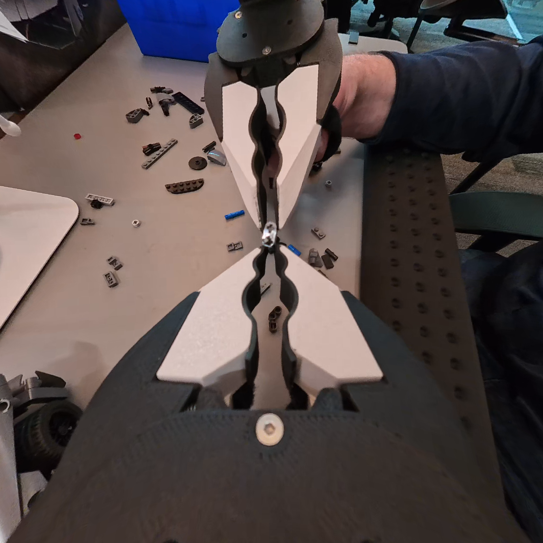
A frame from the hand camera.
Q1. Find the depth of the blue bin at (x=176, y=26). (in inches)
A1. Around 14.7in.

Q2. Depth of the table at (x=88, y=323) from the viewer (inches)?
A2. Around 8.4in.

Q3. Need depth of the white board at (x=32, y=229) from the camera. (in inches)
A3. Around 9.9in.

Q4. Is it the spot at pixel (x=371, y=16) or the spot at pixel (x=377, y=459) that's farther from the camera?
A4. The spot at pixel (x=371, y=16).

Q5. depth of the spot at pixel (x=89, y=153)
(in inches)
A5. Around 12.2in.

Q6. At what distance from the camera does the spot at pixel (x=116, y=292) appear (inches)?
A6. Around 8.9in.

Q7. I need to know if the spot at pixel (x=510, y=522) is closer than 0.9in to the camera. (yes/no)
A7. No.

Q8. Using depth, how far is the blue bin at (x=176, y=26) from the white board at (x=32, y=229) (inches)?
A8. Around 15.3in.

